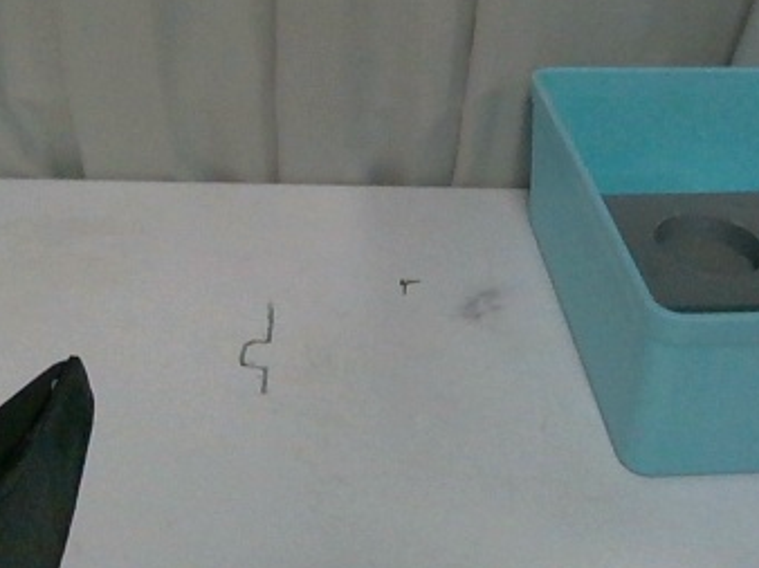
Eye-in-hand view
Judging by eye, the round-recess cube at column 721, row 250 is 435 mm from the camera.
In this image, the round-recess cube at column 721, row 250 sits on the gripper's right.
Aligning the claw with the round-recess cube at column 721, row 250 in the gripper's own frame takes 169 mm to the right and 177 mm down.
